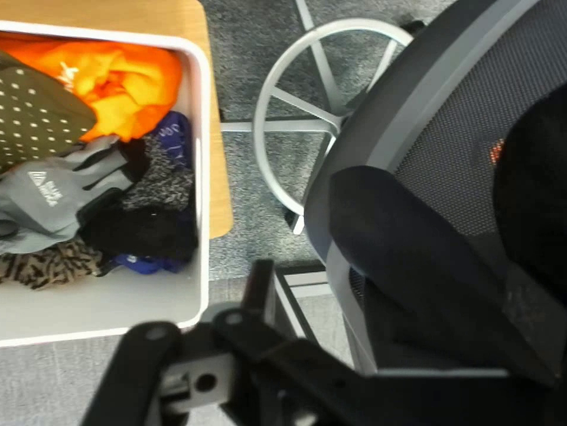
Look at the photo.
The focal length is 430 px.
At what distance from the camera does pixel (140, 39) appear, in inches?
14.5
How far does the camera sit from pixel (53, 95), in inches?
16.8
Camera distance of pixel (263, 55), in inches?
47.9
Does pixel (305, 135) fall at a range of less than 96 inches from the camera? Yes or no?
yes
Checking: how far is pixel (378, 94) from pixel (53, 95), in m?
0.338
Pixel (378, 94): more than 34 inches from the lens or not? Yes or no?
no
